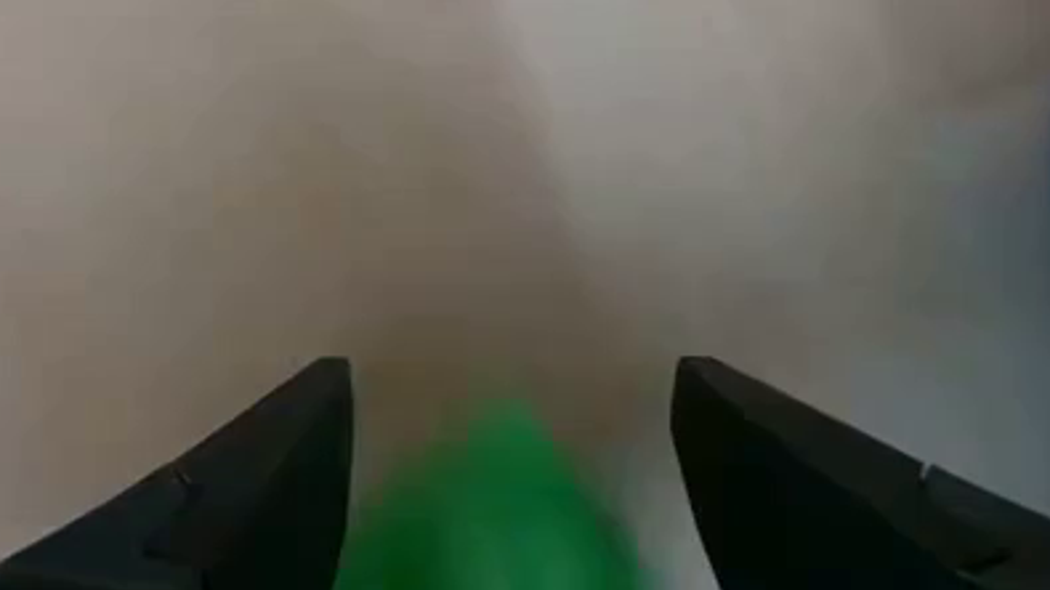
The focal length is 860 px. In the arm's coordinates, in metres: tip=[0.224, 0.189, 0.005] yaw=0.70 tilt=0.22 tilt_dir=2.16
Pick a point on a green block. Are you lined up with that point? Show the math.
Green block: at (490, 532)
Going straight down, the gripper lands at: (504, 369)
Offset right in the image: about -0.003 m
Offset up in the image: about -0.021 m
Image right, in the arm's axes = (cos(yaw), sin(yaw)) = (cos(0.70), sin(0.70)) = (0.765, 0.644)
Image up, in the arm's axes = (-sin(yaw), cos(yaw)) = (-0.644, 0.765)
Move = offset right * image right + offset up * image up = -0.003 * (0.765, 0.644) + (-0.021) * (-0.644, 0.765) = (0.011, -0.018) m
Target = tip + move = (0.224, 0.189) + (0.011, -0.018) = (0.235, 0.171) m
Distance to move = sqrt(0.011^2 + (-0.018)^2) = 0.021 m
Lined up (within 0.02 m)? 0.021 >= 0.02, so no
